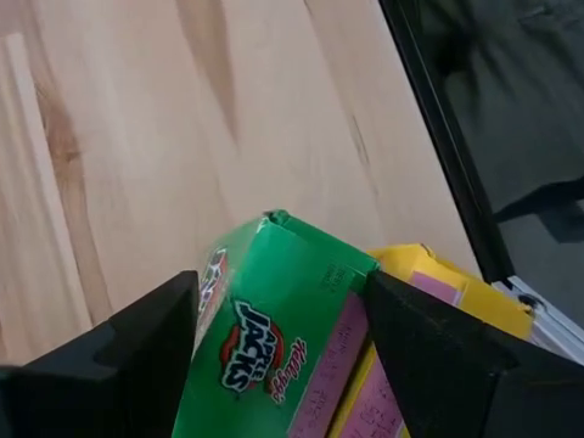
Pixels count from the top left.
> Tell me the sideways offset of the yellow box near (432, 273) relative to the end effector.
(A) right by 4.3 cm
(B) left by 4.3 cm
(A) right by 4.3 cm
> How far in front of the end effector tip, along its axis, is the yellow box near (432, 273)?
0.7 cm
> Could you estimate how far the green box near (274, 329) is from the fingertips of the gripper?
1.1 cm
